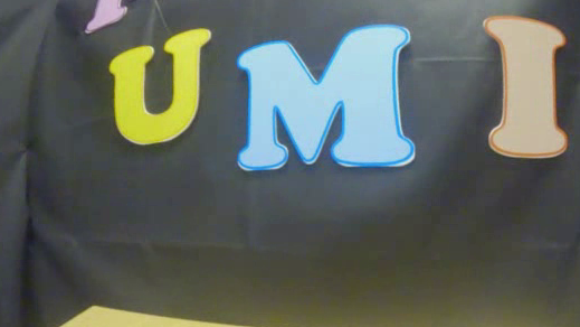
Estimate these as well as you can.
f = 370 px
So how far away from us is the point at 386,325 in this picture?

Close to 61.7cm.

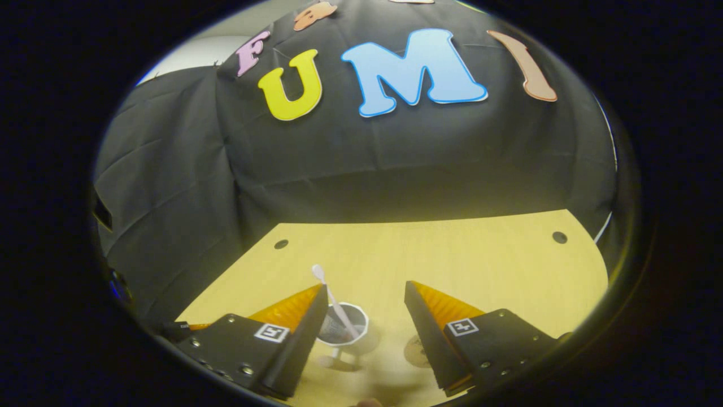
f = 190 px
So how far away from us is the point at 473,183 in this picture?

Close to 42.8cm.

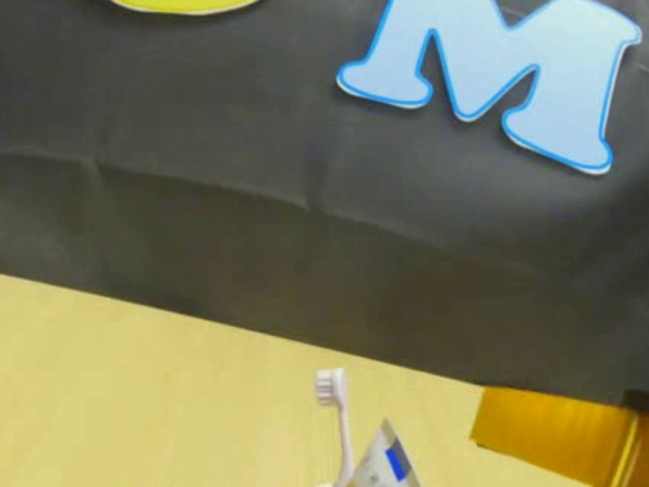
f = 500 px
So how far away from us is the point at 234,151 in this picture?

Close to 64.5cm.

